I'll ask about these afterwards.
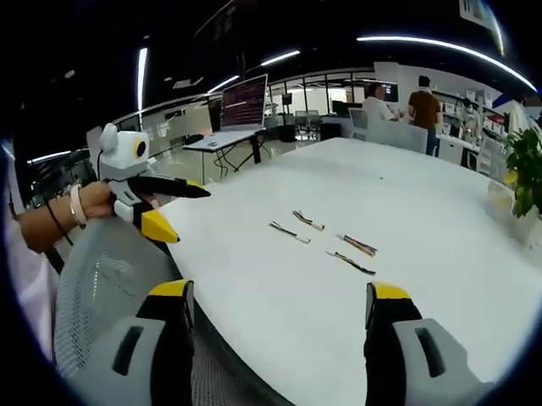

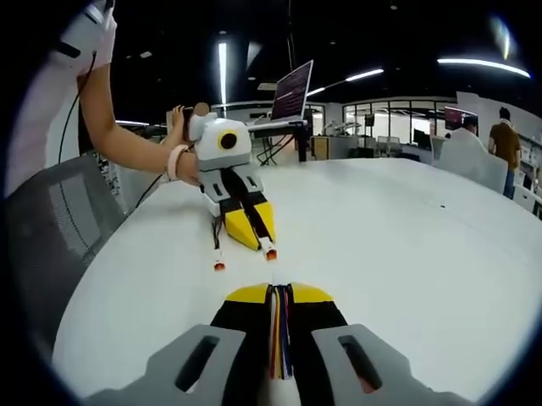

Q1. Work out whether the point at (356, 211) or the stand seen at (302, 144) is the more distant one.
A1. stand seen at (302, 144)

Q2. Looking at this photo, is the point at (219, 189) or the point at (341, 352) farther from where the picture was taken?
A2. point at (219, 189)

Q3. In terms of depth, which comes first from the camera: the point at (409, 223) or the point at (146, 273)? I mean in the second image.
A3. point at (146, 273)

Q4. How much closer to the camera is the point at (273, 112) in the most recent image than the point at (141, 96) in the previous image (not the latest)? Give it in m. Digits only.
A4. 2.371

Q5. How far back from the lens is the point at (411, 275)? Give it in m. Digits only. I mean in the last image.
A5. 0.124

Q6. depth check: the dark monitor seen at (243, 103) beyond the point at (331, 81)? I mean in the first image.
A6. no

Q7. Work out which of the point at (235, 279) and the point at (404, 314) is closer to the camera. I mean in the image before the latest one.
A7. point at (404, 314)

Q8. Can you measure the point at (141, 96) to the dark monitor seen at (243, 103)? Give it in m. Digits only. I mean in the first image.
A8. 5.026

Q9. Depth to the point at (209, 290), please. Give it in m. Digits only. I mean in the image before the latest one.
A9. 0.243

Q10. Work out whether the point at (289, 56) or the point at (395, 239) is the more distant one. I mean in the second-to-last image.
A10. point at (289, 56)

